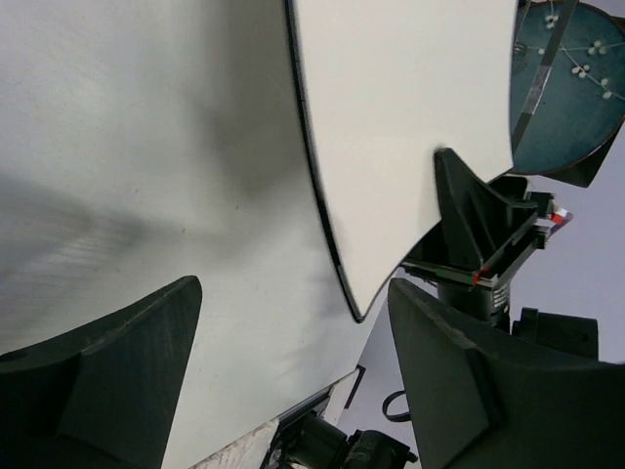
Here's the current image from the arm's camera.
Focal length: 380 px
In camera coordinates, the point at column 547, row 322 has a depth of 29.6 cm.
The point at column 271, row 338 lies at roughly 32.8 cm from the camera.
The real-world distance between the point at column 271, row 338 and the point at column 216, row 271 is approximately 13.1 cm.
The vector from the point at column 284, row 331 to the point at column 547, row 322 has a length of 21.6 cm.
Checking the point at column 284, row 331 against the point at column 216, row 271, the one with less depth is the point at column 216, row 271.
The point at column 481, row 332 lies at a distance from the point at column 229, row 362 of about 22.0 cm.
